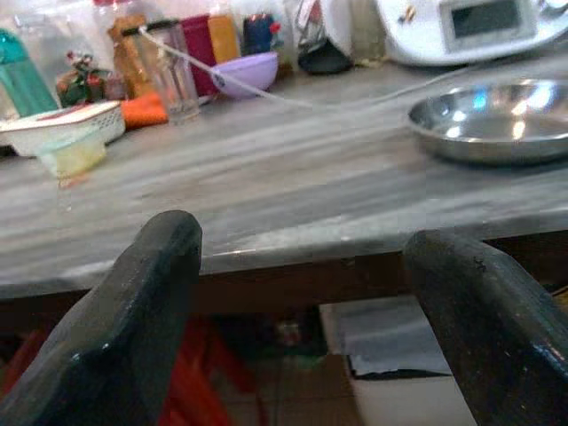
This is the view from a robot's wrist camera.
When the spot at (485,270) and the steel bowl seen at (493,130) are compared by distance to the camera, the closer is the spot at (485,270).
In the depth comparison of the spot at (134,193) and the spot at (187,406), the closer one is the spot at (134,193).
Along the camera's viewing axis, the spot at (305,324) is 99.0cm out.
